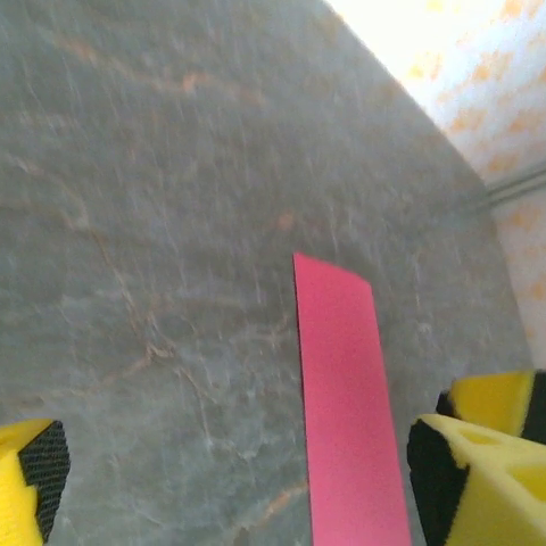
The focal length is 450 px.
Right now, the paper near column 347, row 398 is 231 millimetres from the gripper tips.
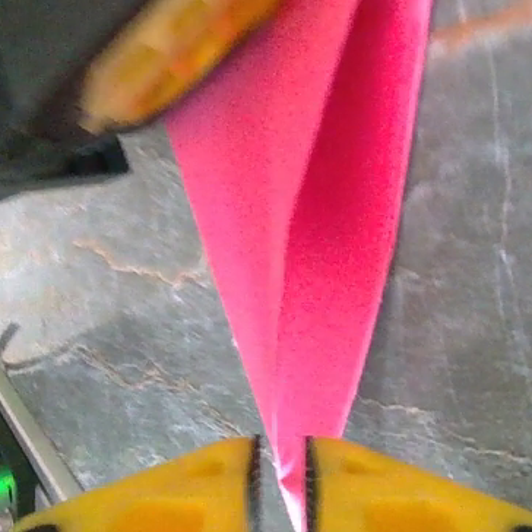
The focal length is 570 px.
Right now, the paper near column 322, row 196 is 49 millimetres from the gripper tips.
